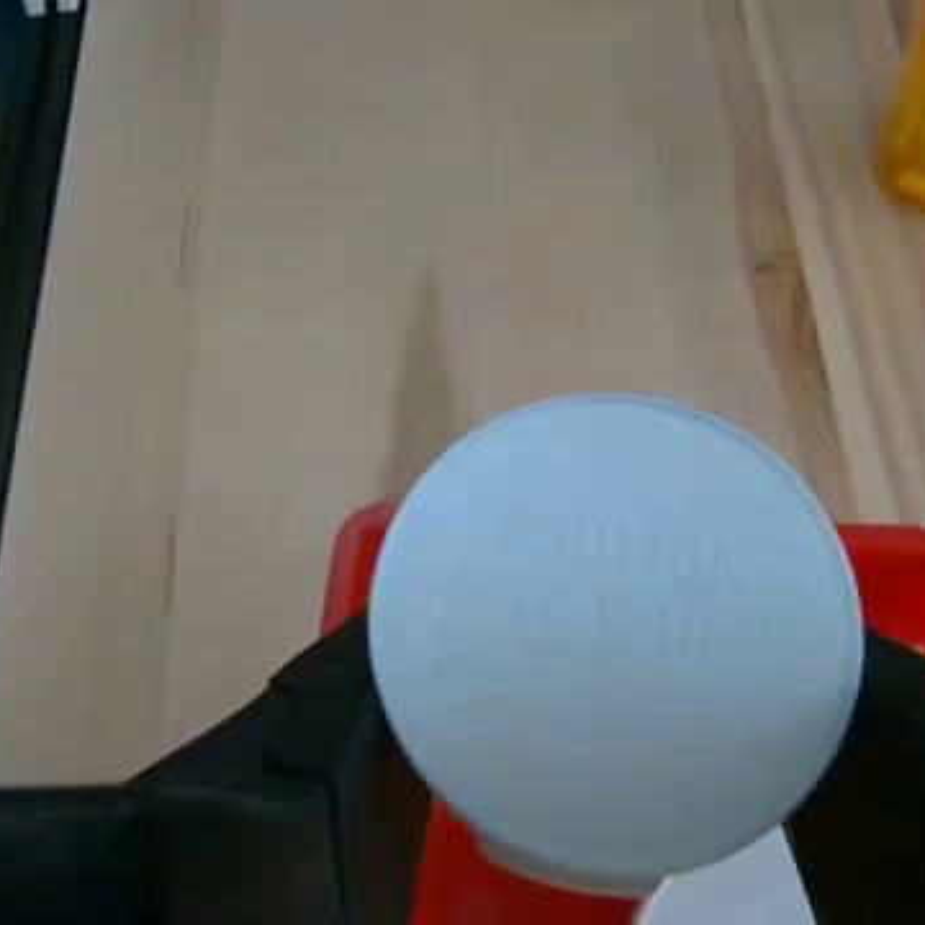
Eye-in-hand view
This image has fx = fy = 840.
the white cap at pixel column 620, row 625 span across = 43mm
the white cap at pixel column 620, row 625 camera distance = 75mm
